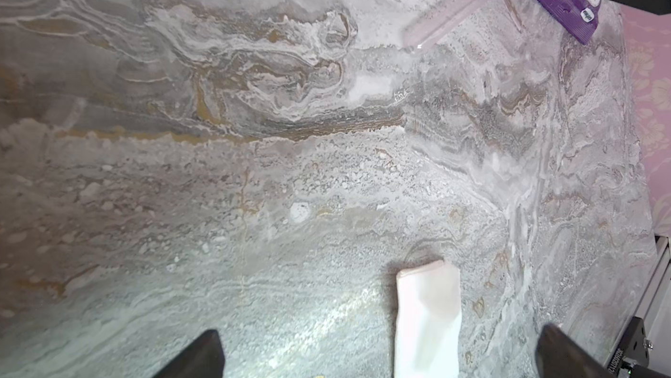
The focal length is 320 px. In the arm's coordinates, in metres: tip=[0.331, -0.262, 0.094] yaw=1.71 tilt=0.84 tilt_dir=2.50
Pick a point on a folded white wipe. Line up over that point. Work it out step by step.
Folded white wipe: pixel (427, 330)
Where the gripper would land: (281, 281)
Error right in the image ~ 0.095 m
Error up in the image ~ -0.044 m
Image right, in the arm's axes = (cos(yaw), sin(yaw)) = (cos(1.71), sin(1.71)) = (-0.139, 0.990)
Image up, in the arm's axes = (-sin(yaw), cos(yaw)) = (-0.990, -0.139)
Move = error right * image right + error up * image up = 0.095 * (-0.139, 0.990) + (-0.044) * (-0.990, -0.139) = (0.030, 0.100) m
Target = tip + move = (0.331, -0.262) + (0.030, 0.100) = (0.361, -0.162) m
Distance to move = sqrt(0.030**2 + 0.100**2) = 0.104 m
Lined up to begin with (within 0.02 m)? 0.104 >= 0.02, so no
